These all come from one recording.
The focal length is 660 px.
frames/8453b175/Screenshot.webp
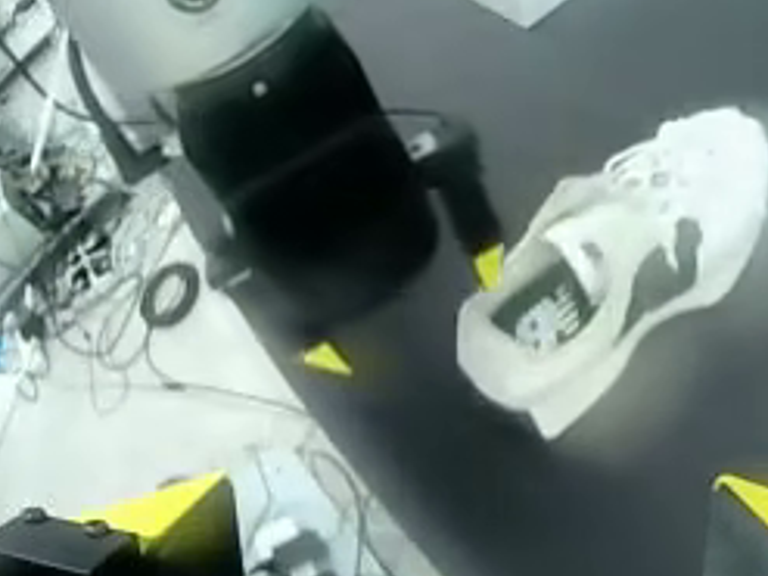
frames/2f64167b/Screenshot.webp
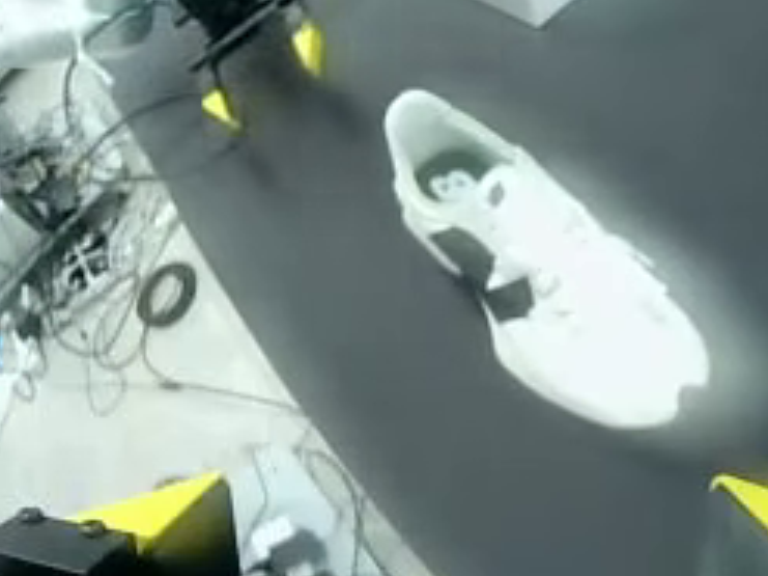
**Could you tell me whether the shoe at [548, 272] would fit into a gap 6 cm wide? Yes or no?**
no

